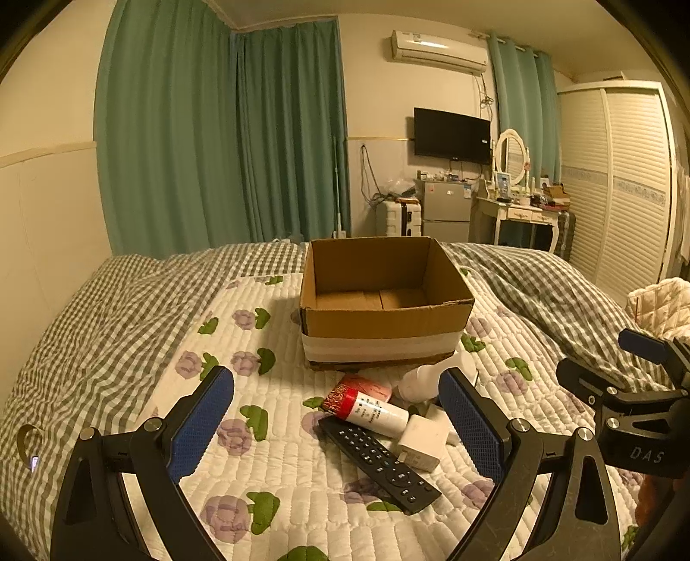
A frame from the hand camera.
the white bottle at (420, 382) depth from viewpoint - 28.6 centimeters
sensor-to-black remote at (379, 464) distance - 20.7 centimeters
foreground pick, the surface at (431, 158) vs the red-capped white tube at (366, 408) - the red-capped white tube at (366, 408)
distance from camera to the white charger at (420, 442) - 22.7 centimeters
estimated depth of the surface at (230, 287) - 49.9 centimeters
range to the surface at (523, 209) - 163.8 centimeters
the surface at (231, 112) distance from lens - 171.1 centimeters
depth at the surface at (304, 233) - 232.9 centimeters
